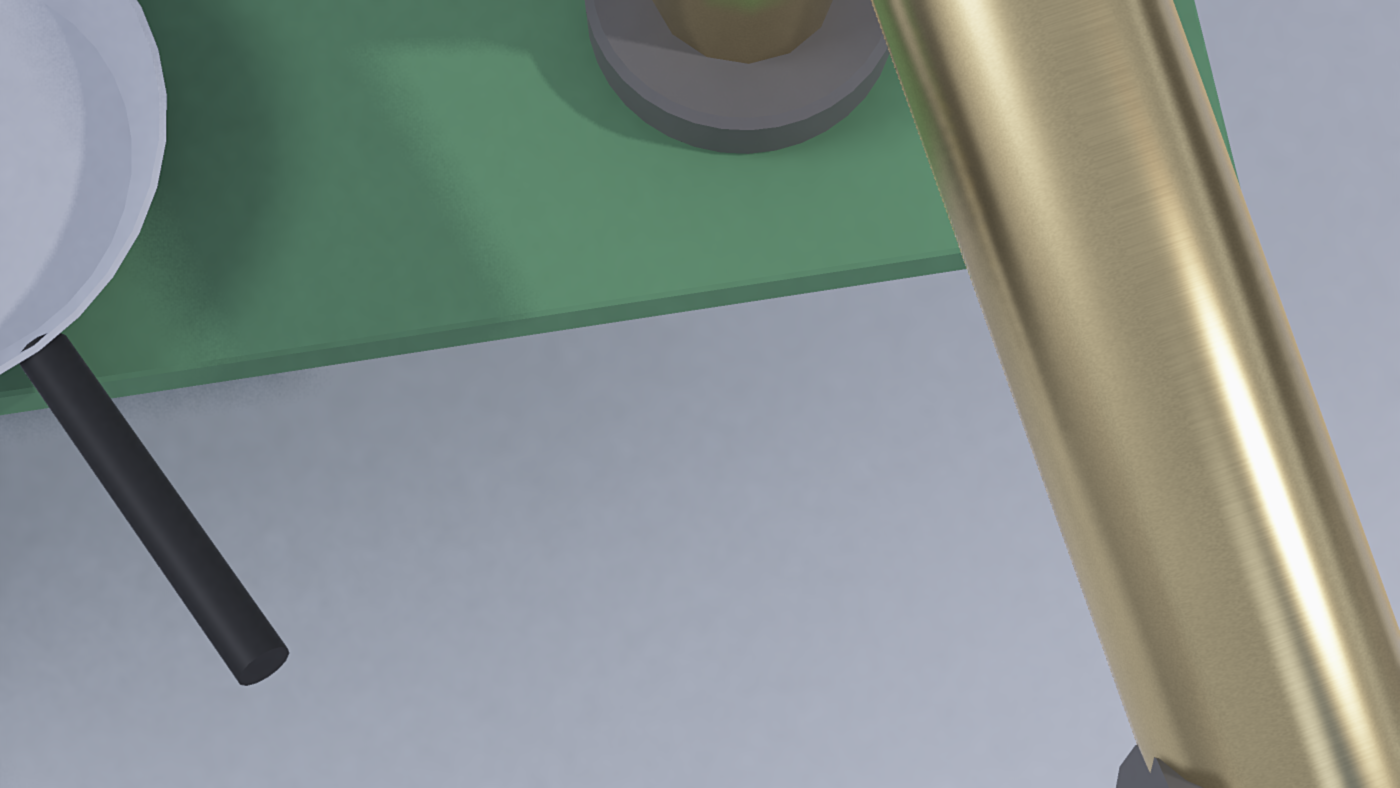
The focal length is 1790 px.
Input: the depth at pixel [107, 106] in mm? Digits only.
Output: 795
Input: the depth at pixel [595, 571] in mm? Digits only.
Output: 1531
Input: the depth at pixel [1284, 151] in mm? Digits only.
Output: 1626
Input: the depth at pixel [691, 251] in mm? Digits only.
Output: 784
